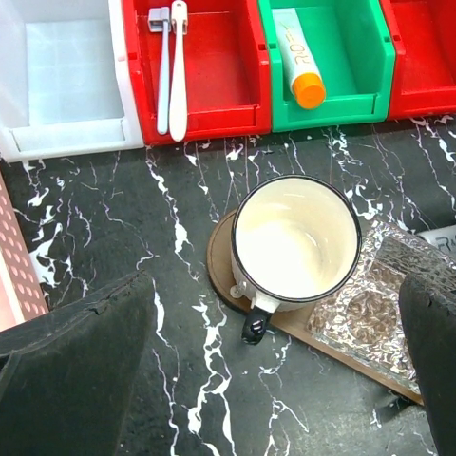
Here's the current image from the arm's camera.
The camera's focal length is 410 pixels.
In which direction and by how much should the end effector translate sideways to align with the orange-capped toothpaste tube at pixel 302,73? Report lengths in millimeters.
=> 21 millimeters right
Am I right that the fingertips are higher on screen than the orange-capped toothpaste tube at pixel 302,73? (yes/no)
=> no
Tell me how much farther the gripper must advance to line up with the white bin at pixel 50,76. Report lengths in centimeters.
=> ~30.3 centimeters
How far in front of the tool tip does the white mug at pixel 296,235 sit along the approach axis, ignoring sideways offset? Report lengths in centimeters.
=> ~9.7 centimeters
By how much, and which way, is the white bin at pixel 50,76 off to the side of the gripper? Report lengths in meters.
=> 0.233 meters left
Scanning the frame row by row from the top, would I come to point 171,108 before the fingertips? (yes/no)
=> yes
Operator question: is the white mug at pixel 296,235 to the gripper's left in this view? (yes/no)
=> no
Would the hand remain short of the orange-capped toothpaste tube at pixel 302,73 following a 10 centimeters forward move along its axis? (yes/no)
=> yes
